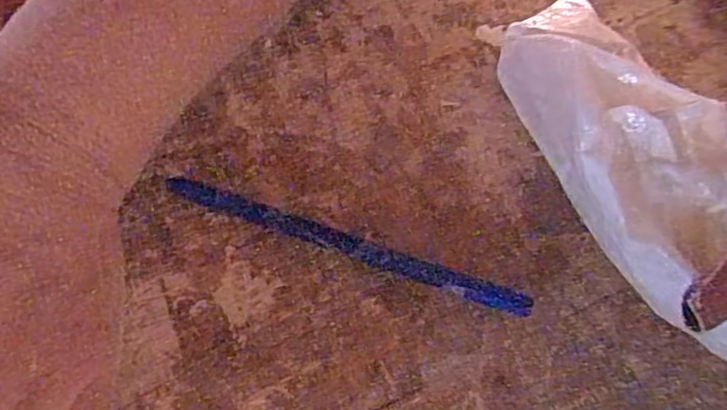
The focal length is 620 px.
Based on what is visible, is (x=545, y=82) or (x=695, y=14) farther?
(x=695, y=14)

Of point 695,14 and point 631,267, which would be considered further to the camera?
point 695,14

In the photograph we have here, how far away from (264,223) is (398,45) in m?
0.100

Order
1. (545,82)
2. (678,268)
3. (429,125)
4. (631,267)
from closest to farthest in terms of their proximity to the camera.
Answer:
(678,268) < (631,267) < (545,82) < (429,125)

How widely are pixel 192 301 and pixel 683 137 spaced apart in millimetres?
166

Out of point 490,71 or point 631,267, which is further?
point 490,71

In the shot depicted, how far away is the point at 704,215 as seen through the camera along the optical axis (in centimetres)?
19.4

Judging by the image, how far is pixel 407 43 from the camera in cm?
27.1

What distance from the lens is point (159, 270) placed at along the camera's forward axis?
0.220 metres

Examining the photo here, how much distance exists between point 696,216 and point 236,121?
16.6 centimetres

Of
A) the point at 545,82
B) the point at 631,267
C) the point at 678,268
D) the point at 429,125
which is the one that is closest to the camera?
the point at 678,268

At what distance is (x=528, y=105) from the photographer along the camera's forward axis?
231mm

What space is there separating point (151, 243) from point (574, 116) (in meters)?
0.152

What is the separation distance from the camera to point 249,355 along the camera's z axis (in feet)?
0.680

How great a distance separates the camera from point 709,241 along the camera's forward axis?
195 mm

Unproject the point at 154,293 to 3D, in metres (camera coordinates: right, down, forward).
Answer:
(-0.074, 0.031, 0.216)

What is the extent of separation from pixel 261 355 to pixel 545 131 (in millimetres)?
125

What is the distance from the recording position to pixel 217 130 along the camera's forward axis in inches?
9.73

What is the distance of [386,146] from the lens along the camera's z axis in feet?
0.808

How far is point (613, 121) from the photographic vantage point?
0.191 meters

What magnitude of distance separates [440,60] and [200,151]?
0.107 metres

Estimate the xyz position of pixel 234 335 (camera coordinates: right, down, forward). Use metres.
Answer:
(-0.044, 0.045, 0.211)

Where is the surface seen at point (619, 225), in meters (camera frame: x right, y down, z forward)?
(0.076, 0.006, 0.190)
